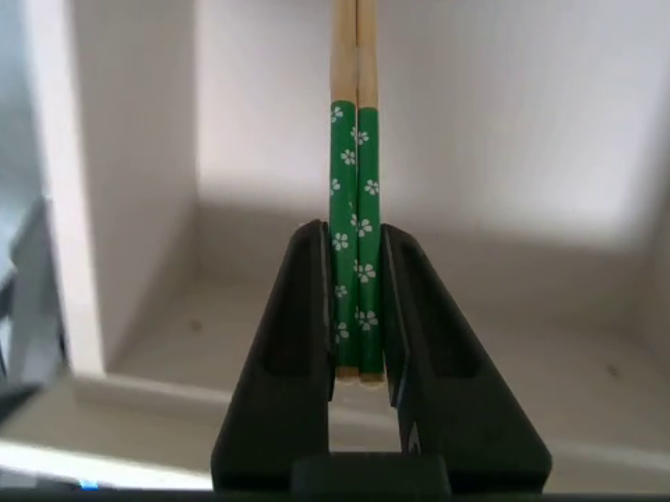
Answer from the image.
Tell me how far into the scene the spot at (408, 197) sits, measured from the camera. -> 32.4 cm.
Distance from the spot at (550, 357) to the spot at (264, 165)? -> 23.0 cm.
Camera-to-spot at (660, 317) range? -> 29.2 cm.
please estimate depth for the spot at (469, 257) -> 33.7 cm.
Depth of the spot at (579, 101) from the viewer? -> 29.3 cm.
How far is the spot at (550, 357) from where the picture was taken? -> 29.0 cm.
